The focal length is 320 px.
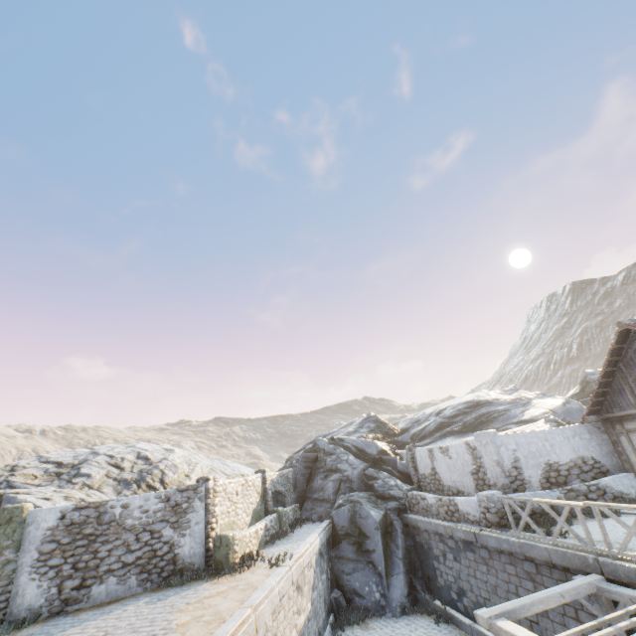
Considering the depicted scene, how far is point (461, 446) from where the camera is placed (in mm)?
13969

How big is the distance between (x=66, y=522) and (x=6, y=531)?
150cm

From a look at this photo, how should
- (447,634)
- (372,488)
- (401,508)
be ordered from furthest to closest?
(372,488), (401,508), (447,634)

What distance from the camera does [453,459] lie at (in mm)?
14531

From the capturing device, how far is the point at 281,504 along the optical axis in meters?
19.3

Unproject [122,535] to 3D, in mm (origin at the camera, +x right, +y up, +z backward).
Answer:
(-6812, -7575, -11094)

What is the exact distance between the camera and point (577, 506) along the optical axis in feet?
26.5

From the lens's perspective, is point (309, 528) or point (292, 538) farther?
point (309, 528)

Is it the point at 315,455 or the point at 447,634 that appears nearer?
the point at 447,634

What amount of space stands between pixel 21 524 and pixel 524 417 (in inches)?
1121

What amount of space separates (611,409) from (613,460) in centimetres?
210

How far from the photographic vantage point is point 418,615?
13289 mm

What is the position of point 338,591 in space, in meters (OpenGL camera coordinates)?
(0.96, -12.94, -15.03)

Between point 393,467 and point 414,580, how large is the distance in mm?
5928

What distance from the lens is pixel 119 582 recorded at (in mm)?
10539

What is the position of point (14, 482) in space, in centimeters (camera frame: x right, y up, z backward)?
(-1525, -826, -1598)

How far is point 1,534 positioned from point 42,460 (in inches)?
489

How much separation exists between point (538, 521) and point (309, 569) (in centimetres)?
854

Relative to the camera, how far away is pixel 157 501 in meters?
11.9

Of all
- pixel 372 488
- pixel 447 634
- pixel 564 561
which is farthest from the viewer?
pixel 372 488

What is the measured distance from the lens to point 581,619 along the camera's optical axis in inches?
316

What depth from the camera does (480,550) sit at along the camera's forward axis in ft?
37.8

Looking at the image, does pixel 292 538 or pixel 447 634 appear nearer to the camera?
pixel 447 634
